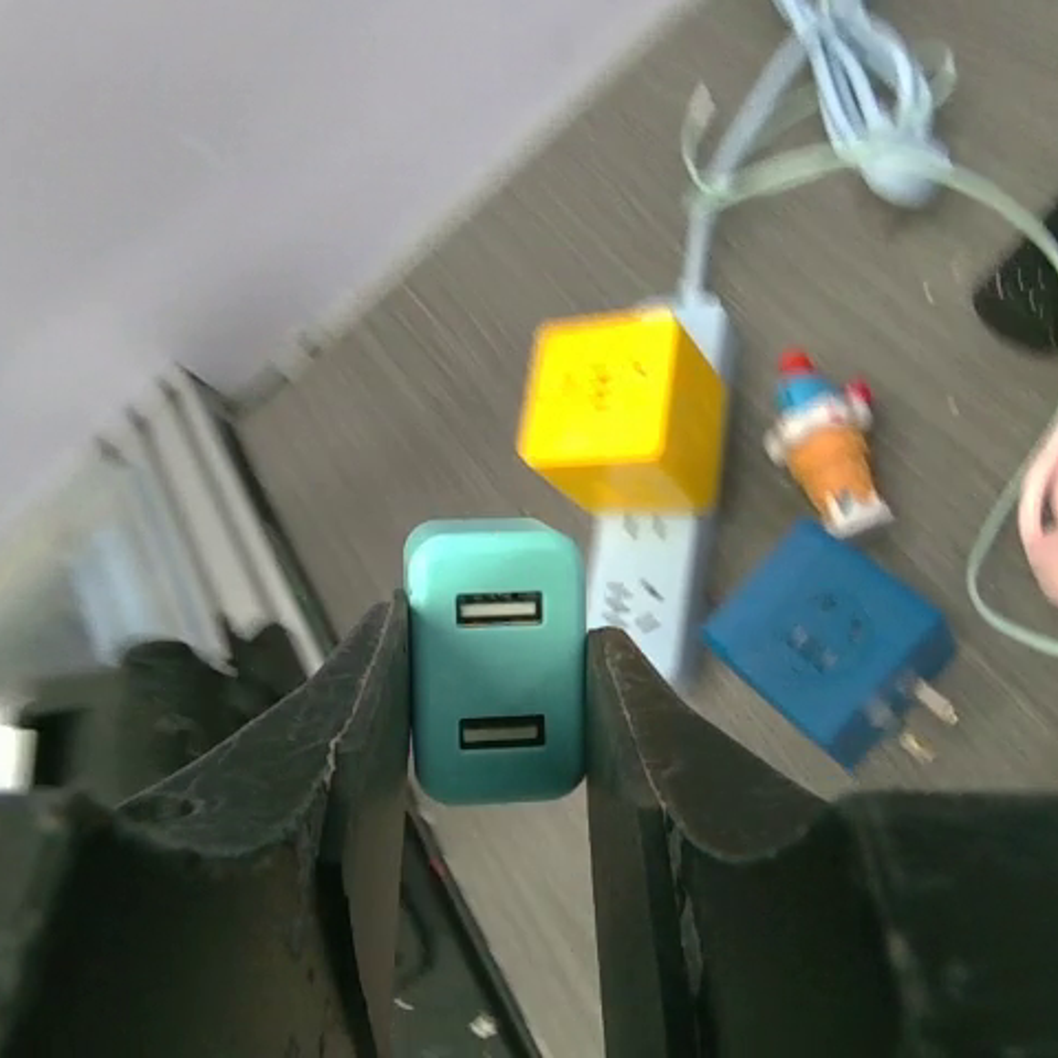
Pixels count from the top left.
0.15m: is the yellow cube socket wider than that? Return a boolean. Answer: False
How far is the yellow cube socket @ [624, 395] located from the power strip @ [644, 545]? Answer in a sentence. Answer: The direct distance between the yellow cube socket @ [624, 395] and the power strip @ [644, 545] works out to 0.071m.
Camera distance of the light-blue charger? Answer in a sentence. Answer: The image puts the light-blue charger at a depth of 0.134m.
